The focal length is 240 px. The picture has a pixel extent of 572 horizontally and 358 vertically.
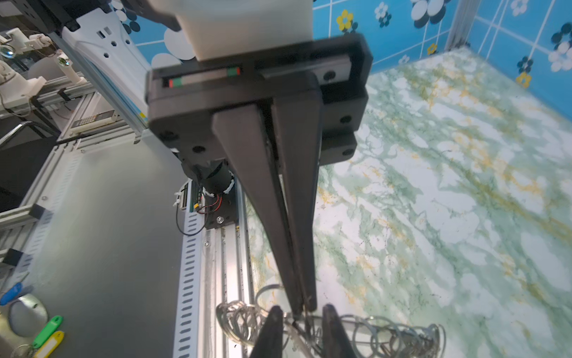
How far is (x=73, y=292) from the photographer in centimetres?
48.3

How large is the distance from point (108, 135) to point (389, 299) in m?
0.876

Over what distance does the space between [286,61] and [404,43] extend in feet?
2.606

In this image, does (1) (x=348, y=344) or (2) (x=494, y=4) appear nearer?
(1) (x=348, y=344)

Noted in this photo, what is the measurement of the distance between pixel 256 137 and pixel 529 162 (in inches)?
23.12

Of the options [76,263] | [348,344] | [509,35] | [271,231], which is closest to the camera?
[348,344]

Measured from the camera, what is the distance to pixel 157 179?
24.33 inches

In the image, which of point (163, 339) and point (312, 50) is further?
point (163, 339)

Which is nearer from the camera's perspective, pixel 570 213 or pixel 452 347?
pixel 452 347

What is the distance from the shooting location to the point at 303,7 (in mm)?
92

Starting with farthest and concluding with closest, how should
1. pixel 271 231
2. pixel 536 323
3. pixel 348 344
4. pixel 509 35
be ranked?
pixel 509 35 > pixel 536 323 > pixel 271 231 > pixel 348 344

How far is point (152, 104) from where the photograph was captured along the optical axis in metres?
0.100

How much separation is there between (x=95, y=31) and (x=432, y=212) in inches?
22.77

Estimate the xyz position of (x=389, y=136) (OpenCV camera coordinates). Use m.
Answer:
(0.244, -0.093, 0.542)

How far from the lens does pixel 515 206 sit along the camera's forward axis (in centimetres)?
39.0

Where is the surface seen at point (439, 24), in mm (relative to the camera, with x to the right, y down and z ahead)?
(469, -440, 697)

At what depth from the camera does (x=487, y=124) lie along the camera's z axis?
0.500 meters

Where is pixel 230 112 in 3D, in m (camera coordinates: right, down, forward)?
(-0.022, -0.025, 0.097)

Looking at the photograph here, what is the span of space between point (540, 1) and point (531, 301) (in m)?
0.604

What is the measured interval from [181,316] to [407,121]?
1.974ft

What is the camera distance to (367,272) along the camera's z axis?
1.266 feet

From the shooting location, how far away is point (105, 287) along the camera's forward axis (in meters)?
0.474

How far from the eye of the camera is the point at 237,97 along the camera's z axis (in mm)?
98
